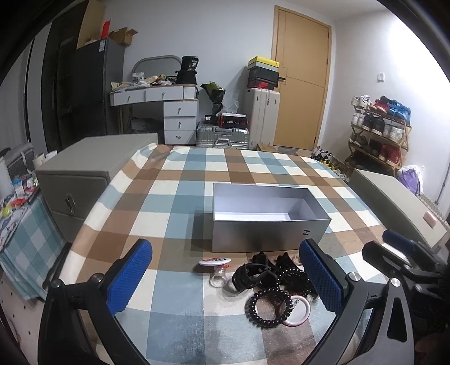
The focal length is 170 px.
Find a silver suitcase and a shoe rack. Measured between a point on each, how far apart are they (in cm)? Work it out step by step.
Silver suitcase: pixel (210, 136), depth ≈ 148.2 cm
Shoe rack: pixel (352, 147), depth ≈ 150.1 cm
Offset across the image ≈ 154.3 cm
Depth offset = 150.1 - 148.2 = 1.9 cm
Distance = √(offset across the image² + depth offset²) = √(154.3² + 1.9²) = 154.3 cm
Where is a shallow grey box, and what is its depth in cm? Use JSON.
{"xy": [280, 225], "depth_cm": 22.5}
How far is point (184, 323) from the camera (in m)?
0.150
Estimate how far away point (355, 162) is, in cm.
138.7
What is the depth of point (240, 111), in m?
1.979
